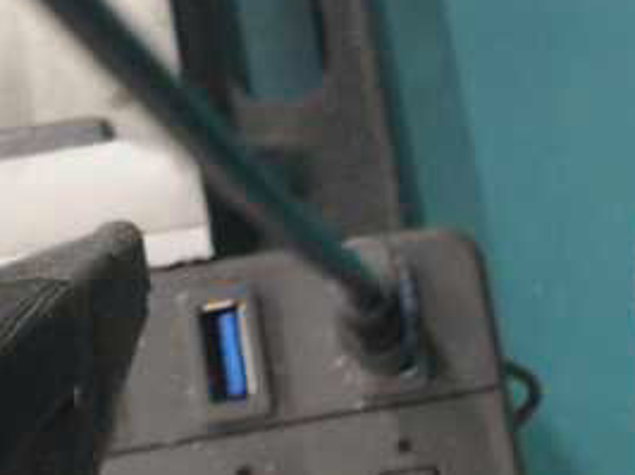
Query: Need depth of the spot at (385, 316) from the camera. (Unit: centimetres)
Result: 17.1 centimetres.
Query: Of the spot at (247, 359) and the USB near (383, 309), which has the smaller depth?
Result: The USB near (383, 309).
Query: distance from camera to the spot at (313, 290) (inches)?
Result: 7.9 inches.
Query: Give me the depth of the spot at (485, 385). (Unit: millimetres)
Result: 199 millimetres.
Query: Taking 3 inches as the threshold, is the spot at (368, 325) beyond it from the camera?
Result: Yes.
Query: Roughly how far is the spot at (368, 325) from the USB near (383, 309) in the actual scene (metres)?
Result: 0.003 metres.
